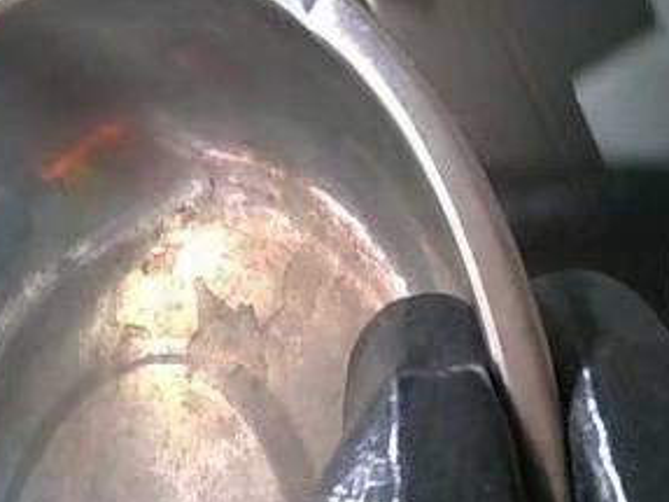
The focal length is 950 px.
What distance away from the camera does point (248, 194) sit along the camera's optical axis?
0.498 feet

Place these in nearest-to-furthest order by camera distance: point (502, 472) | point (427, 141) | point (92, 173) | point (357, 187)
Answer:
1. point (502, 472)
2. point (427, 141)
3. point (357, 187)
4. point (92, 173)

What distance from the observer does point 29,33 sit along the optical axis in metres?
0.15

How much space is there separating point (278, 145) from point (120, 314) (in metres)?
0.05

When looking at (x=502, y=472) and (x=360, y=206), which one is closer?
(x=502, y=472)

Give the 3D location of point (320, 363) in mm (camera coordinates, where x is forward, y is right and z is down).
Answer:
(136, -2, 16)

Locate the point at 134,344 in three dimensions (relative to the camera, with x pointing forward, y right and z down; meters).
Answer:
(0.170, -0.036, 0.017)

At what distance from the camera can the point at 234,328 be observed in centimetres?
15.1

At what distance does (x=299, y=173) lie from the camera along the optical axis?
140 mm

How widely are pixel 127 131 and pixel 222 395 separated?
48 mm

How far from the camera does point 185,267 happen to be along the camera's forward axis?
0.16 metres

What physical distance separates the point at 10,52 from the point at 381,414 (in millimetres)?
115

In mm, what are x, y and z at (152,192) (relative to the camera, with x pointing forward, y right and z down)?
(168, -32, -10)

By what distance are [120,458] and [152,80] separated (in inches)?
2.57

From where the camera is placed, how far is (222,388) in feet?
0.49

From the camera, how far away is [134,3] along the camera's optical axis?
13.6 centimetres

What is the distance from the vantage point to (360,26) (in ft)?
0.32

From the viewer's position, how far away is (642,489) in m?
0.06

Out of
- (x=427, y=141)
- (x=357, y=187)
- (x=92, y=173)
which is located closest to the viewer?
(x=427, y=141)

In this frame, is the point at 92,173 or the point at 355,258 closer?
the point at 355,258

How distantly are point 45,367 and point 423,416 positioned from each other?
5.41 inches

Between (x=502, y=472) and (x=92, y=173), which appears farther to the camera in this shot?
(x=92, y=173)

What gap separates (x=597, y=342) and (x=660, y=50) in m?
0.46
